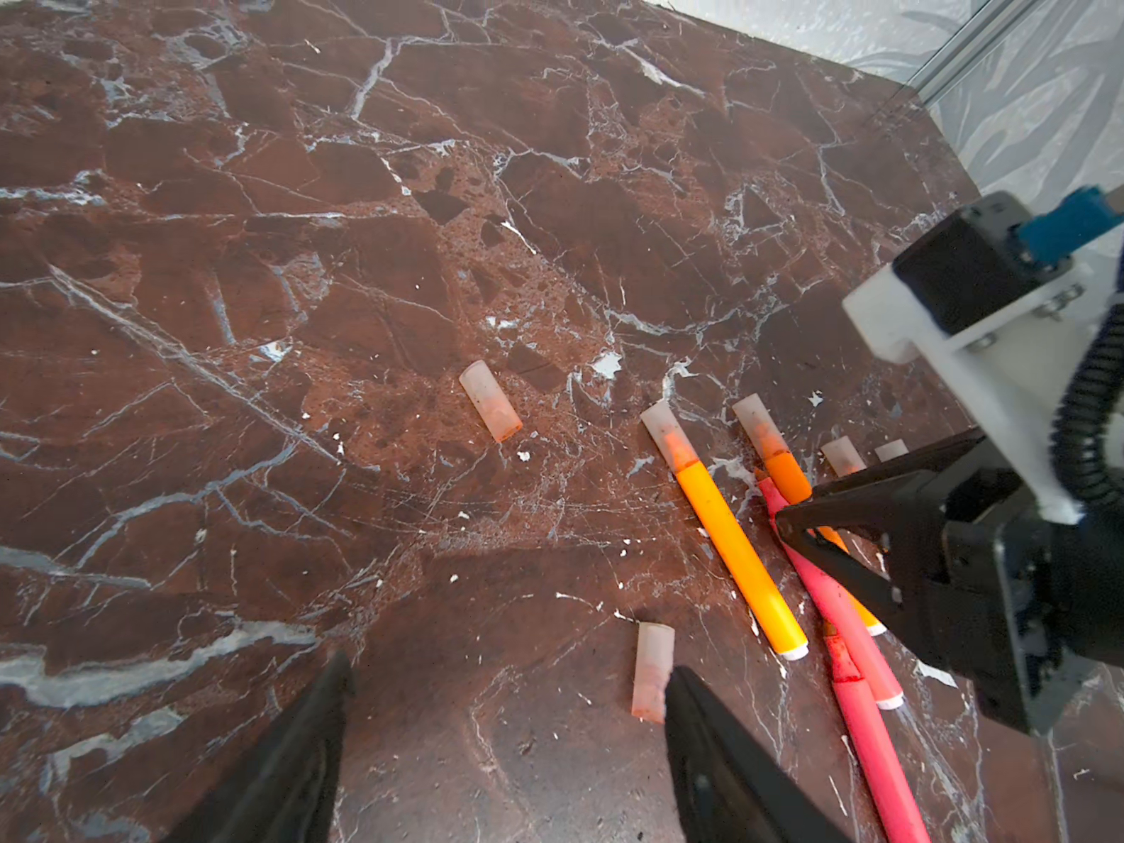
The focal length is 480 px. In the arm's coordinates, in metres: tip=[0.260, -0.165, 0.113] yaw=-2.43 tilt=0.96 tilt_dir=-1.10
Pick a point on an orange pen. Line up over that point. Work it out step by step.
Orange pen: at (742, 560)
Spot straight below the gripper: (413, 688)
Offset right in the image ~ 0.159 m
Offset up in the image ~ 0.051 m
Image right, in the arm's axes = (cos(yaw), sin(yaw)) = (cos(-2.43), sin(-2.43)) = (-0.757, -0.653)
Image up, in the arm's axes = (-sin(yaw), cos(yaw)) = (0.653, -0.757)
Move = offset right * image right + offset up * image up = 0.159 * (-0.757, -0.653) + 0.051 * (0.653, -0.757) = (-0.087, -0.142) m
New position = tip + move = (0.260, -0.165) + (-0.087, -0.142) = (0.173, -0.307) m
Length of the move = sqrt((-0.087)**2 + (-0.142)**2) = 0.167 m
Lined up before the move (within 0.02 m)? 0.167 >= 0.02, so no
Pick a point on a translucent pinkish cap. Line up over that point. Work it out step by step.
Translucent pinkish cap: at (476, 379)
Spot straight below the gripper: (413, 688)
Offset right in the image ~ 0.020 m
Offset up in the image ~ 0.124 m
Image right, in the arm's axes = (cos(yaw), sin(yaw)) = (cos(-2.43), sin(-2.43)) = (-0.757, -0.653)
Image up, in the arm's axes = (-sin(yaw), cos(yaw)) = (0.653, -0.757)
Move = offset right * image right + offset up * image up = 0.020 * (-0.757, -0.653) + 0.124 * (0.653, -0.757) = (0.066, -0.107) m
New position = tip + move = (0.260, -0.165) + (0.066, -0.107) = (0.326, -0.272) m
Length of the move = sqrt(0.066**2 + (-0.107)**2) = 0.126 m
Lined up before the move (within 0.02 m)? 0.126 >= 0.02, so no
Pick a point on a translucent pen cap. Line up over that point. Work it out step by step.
Translucent pen cap: at (661, 423)
Spot straight below the gripper: (413, 688)
Offset right in the image ~ 0.126 m
Offset up in the image ~ 0.119 m
Image right, in the arm's axes = (cos(yaw), sin(yaw)) = (cos(-2.43), sin(-2.43)) = (-0.757, -0.653)
Image up, in the arm's axes = (-sin(yaw), cos(yaw)) = (0.653, -0.757)
Move = offset right * image right + offset up * image up = 0.126 * (-0.757, -0.653) + 0.119 * (0.653, -0.757) = (-0.018, -0.172) m
New position = tip + move = (0.260, -0.165) + (-0.018, -0.172) = (0.242, -0.337) m
Length of the move = sqrt((-0.018)**2 + (-0.172)**2) = 0.173 m
Lined up before the move (within 0.02 m)? 0.173 >= 0.02, so no
